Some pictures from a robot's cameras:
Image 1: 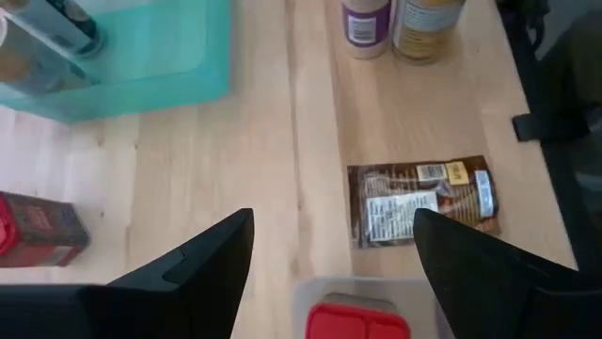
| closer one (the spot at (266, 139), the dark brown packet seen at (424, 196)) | The dark brown packet seen at (424, 196). |
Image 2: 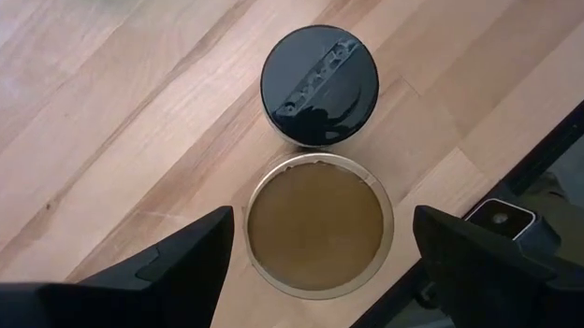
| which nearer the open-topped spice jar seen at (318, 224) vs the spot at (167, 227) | The open-topped spice jar seen at (318, 224). |
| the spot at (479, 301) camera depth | 2.8 inches. |
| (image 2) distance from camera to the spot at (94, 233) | 8.8 inches. |
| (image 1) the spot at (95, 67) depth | 15.8 inches. |
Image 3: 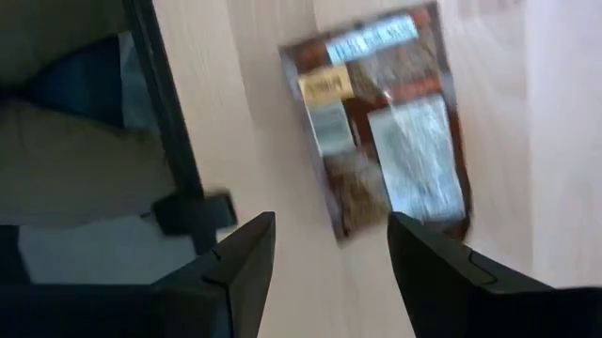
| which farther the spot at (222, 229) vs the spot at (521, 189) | The spot at (222, 229). |
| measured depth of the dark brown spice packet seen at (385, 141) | 5.8 inches. |
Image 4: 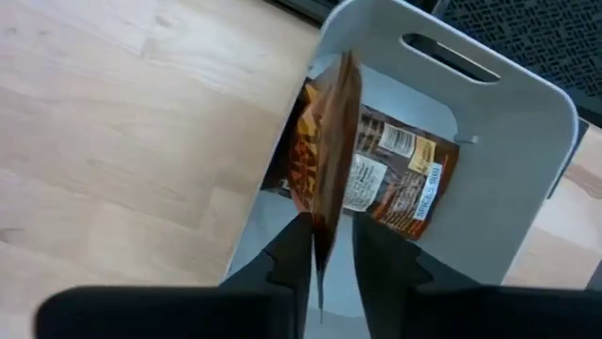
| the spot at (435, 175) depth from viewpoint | 8.3 inches. |
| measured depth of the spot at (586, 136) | 9.6 inches. |
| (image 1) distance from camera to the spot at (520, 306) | 2.4 inches. |
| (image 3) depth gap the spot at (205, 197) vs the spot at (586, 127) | 2.2 inches. |
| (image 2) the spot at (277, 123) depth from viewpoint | 4.5 inches. |
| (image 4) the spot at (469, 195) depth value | 7.8 inches. |
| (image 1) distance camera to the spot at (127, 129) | 14.4 inches. |
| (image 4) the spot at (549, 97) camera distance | 5.8 inches. |
